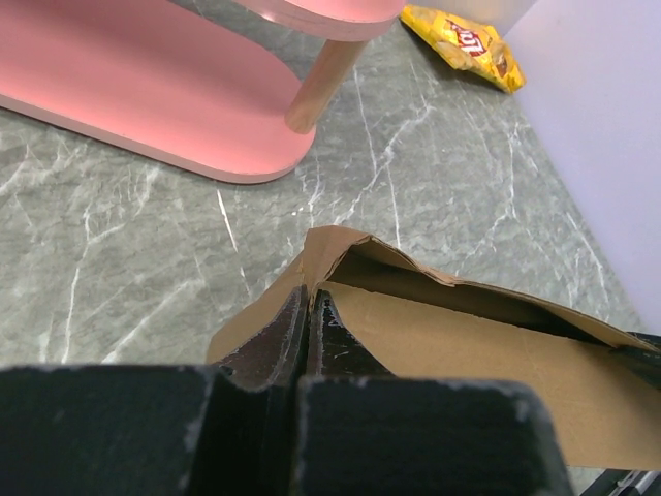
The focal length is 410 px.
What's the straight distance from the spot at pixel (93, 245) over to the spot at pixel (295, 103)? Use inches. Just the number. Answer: 8.5
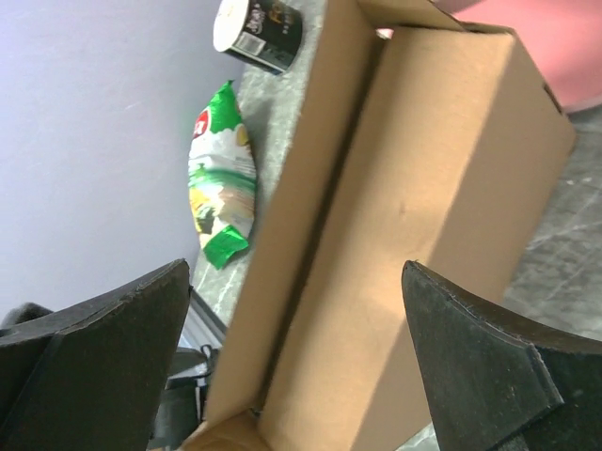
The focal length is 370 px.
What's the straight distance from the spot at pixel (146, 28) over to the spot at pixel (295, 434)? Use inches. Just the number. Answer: 25.5
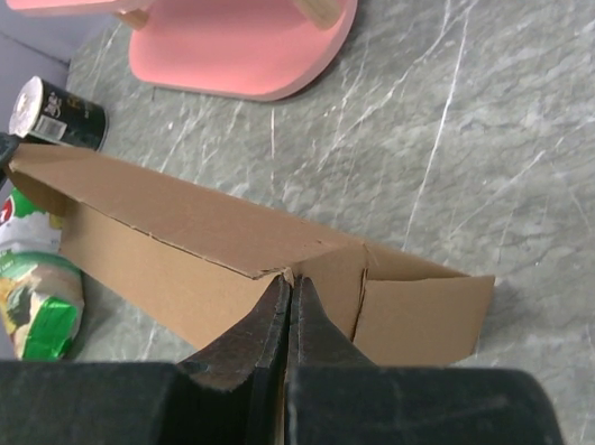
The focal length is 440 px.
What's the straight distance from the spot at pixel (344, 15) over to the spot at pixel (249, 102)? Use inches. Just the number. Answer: 6.0
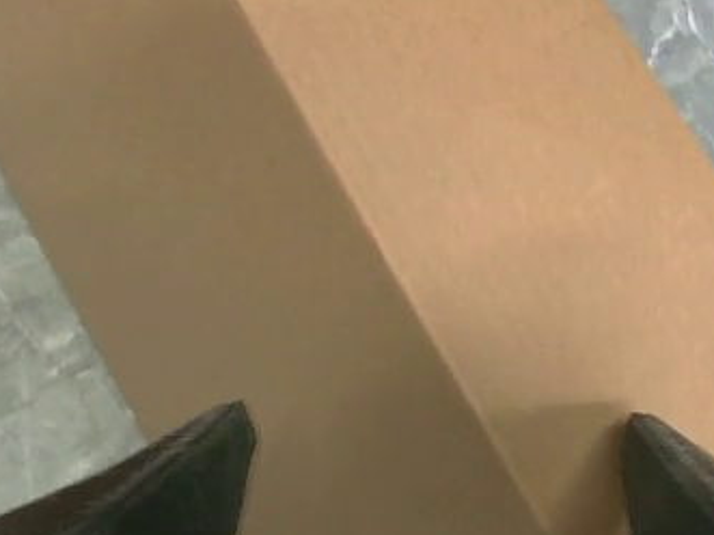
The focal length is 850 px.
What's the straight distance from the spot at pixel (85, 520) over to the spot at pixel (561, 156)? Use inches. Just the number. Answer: 4.0
